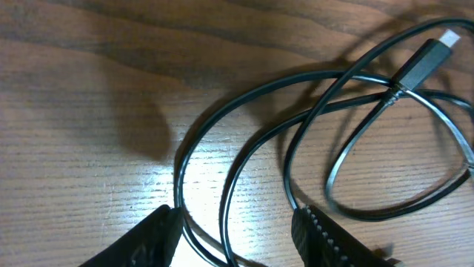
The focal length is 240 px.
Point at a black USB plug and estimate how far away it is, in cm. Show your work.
Pixel: (433, 53)
Edge pixels: (416, 51), (435, 69)
Size in pixels = √((435 - 416)² + (69 - 51)²) = 26 px
Physical size ≈ 1.4 cm
Depth = focal length · physical size / size in pixels = 240 · 1.4 / 26 = 12.9 cm
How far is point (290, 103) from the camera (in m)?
0.119
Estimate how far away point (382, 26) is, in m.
0.117
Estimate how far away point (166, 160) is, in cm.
11.4
